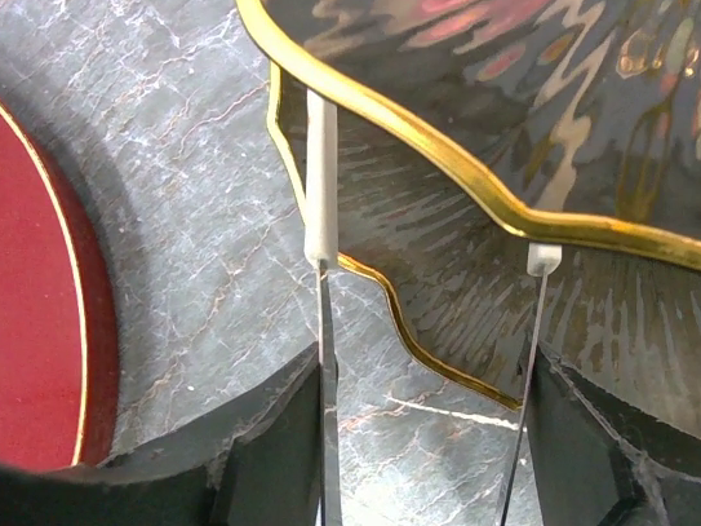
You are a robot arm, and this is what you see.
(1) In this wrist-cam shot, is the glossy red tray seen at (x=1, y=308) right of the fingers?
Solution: nope
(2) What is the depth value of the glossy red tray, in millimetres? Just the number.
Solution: 222
